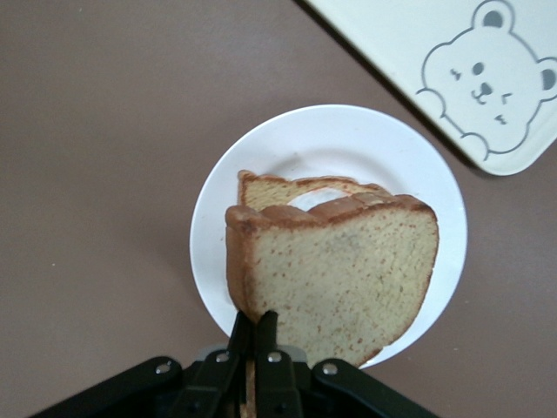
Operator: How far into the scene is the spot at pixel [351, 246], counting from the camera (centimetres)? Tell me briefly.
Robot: The spot at pixel [351, 246] sits about 18.1 cm away.
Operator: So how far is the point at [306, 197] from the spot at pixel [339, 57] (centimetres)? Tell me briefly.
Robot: Somewhere around 12.3 cm.
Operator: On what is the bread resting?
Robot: The bread is resting on a white plate.
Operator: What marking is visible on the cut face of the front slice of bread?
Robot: Small brown specks
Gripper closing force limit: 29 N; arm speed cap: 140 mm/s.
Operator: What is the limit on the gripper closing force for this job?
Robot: 29 N
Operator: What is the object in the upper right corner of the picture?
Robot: It is a pale, tray-like item with a cartoon bear drawn on it.
